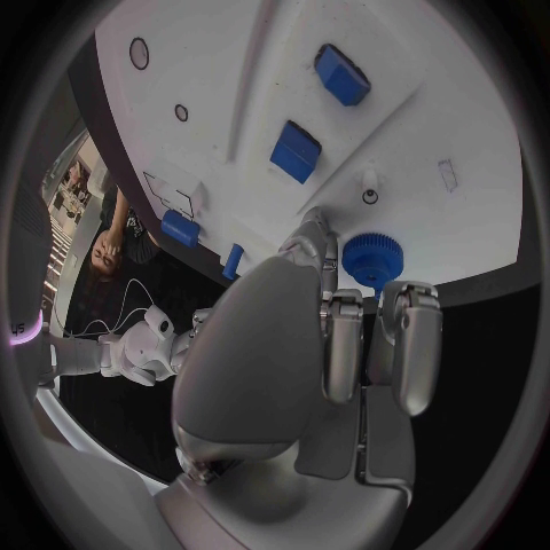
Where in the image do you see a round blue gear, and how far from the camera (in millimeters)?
(369, 260), 118 millimeters

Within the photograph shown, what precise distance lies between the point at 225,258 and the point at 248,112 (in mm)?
206

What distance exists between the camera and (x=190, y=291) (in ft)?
3.44

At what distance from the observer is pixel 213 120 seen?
0.244 feet

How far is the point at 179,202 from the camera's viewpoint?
151 millimetres

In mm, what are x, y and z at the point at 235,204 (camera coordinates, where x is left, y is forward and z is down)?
(44, 152, -59)

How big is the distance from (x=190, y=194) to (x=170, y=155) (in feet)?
0.14

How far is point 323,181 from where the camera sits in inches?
3.47

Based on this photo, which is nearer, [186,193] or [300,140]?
[300,140]

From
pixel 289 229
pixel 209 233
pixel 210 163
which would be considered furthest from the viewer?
pixel 209 233

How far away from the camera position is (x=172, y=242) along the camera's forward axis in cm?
40.8

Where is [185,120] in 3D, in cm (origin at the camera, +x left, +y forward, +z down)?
(6.5, 7.7, -8.7)

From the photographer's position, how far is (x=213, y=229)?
22.0cm

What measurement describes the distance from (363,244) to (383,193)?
0.135 ft

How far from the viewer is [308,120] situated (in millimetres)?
61

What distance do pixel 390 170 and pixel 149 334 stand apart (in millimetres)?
373

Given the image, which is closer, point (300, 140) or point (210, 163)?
point (300, 140)

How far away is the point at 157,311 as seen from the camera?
0.795 feet
